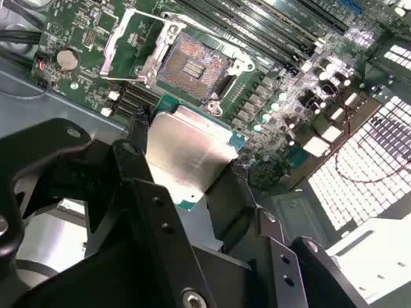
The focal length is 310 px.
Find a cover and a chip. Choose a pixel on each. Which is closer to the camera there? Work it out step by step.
Cover: pixel (112, 39), depth ≈ 23.8 cm
Chip: pixel (191, 151), depth ≈ 14.9 cm
Compare the depths: 14.9 < 23.8
Answer: chip
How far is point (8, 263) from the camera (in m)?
0.06
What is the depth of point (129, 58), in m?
0.30
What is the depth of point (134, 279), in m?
0.07
